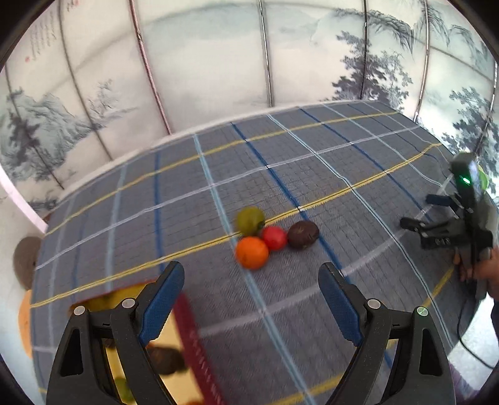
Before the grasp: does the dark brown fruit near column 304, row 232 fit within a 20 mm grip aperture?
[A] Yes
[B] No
[B] No
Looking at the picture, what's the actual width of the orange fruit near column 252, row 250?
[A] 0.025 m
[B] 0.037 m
[B] 0.037 m
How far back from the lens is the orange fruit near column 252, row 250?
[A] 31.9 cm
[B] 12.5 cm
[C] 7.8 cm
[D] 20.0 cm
[D] 20.0 cm
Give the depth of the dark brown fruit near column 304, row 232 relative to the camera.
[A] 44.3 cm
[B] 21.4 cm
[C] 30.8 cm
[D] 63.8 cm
[B] 21.4 cm
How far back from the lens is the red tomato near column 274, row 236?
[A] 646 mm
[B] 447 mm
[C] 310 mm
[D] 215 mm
[D] 215 mm
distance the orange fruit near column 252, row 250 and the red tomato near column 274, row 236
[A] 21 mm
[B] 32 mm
[B] 32 mm
